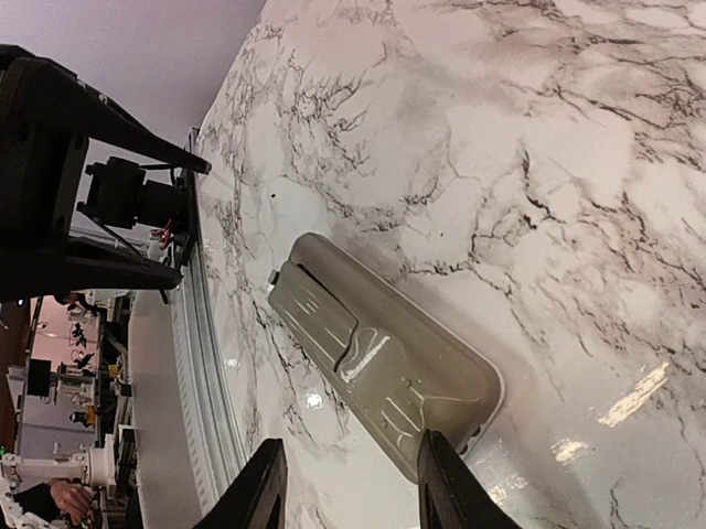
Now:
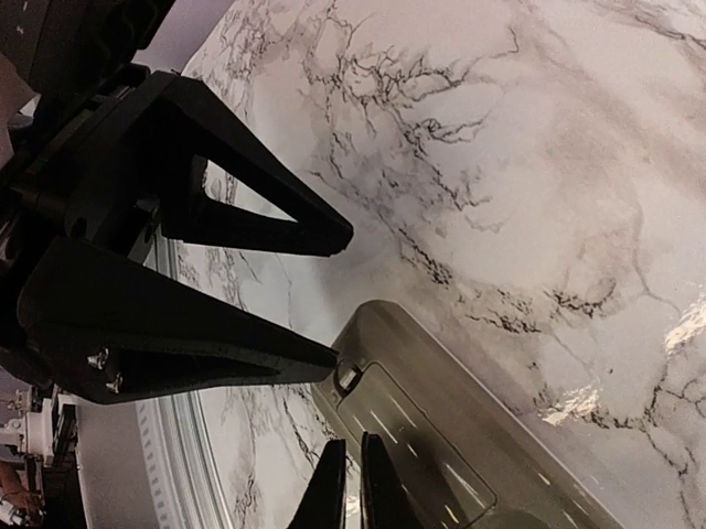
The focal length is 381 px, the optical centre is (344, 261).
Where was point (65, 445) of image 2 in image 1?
[126, 472]
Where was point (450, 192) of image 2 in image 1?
[350, 160]
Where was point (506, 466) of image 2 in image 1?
[364, 300]
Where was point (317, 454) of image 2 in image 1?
[290, 364]
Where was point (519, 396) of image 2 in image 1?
[392, 271]
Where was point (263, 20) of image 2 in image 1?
[251, 75]
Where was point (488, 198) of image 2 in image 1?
[369, 156]
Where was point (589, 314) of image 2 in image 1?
[424, 203]
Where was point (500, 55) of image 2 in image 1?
[377, 64]
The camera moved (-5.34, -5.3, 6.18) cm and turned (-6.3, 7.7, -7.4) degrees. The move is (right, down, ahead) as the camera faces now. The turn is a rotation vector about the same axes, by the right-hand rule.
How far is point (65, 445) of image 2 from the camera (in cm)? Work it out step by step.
In image 1: (126, 472)
Lens distortion: too large to triangulate
Depth by eye ≈ 59.1 cm
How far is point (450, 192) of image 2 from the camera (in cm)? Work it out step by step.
In image 1: (350, 160)
Lens distortion: small
With the camera's turn undone = (350, 160) rotated by (6.3, -7.7, 7.4) degrees = (314, 111)
Shift in x = 314 − 450 = -136 px
Pixels from centre = 314 − 344 = -30 px
Depth = (focal length × move right − pixels from centre × move ahead) ÷ shift = (381 × (-5.34) − (-30) × 6.18) ÷ (-136) = (-2034.54 − (-185.4)) ÷ (-136) = -1849.14 ÷ (-136) = 13.6 cm
